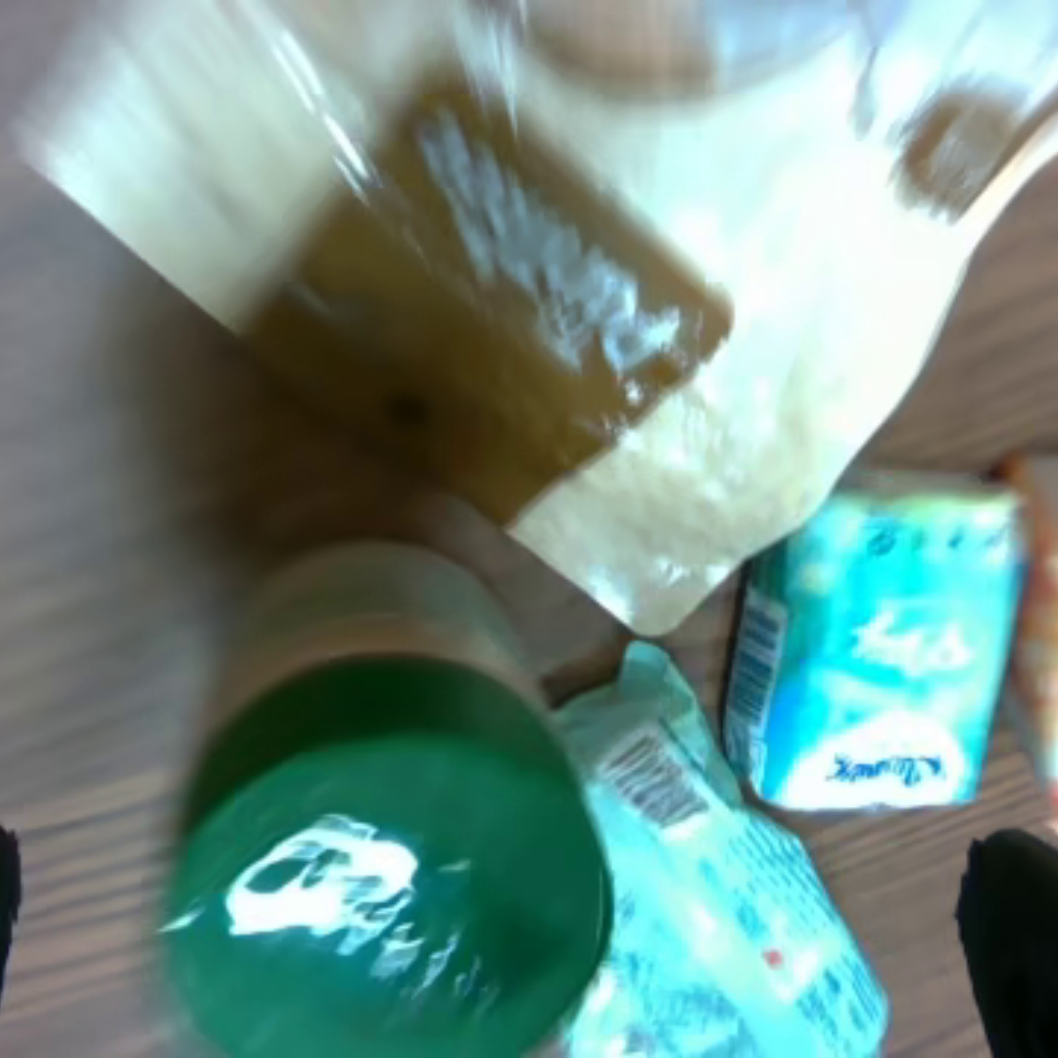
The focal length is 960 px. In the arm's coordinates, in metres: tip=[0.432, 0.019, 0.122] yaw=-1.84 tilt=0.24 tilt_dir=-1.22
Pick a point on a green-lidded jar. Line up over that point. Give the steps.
Green-lidded jar: pixel (389, 871)
Spot straight below the gripper: (444, 668)
Offset right in the picture ≈ -0.010 m
Offset up in the picture ≈ -0.024 m
Picture right, in the arm's axes = (cos(yaw), sin(yaw)) = (cos(-1.84), sin(-1.84)) = (-0.266, -0.964)
Picture up, in the arm's axes = (-sin(yaw), cos(yaw)) = (0.964, -0.266)
Move = offset right × picture right + offset up × picture up = -0.010 × (-0.266, -0.964) + (-0.024) × (0.964, -0.266) = (-0.020, 0.016) m
Target = tip + move = (0.432, 0.019) + (-0.020, 0.016) = (0.412, 0.035) m
Distance to move = √((-0.020)² + 0.016²) = 0.026 m
Already lined up (within 0.02 m)? 0.026 ≥ 0.02, so no
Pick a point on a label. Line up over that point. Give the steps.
Label: pixel (489, 324)
Spot straight below the gripper: (444, 668)
Offset right in the picture ≈ 0.015 m
Offset up in the picture ≈ 0.046 m
Picture right, in the arm's axes = (cos(yaw), sin(yaw)) = (cos(-1.84), sin(-1.84)) = (-0.266, -0.964)
Picture up, in the arm's axes = (-sin(yaw), cos(yaw)) = (0.964, -0.266)
Move = offset right × picture right + offset up × picture up = 0.015 × (-0.266, -0.964) + 0.046 × (0.964, -0.266) = (0.040, -0.027) m
Target = tip + move = (0.432, 0.019) + (0.040, -0.027) = (0.472, -0.008) m
Distance to move = √(0.040² + (-0.027)²) = 0.048 m
Already lined up (within 0.02 m)? 0.048 ≥ 0.02, so no
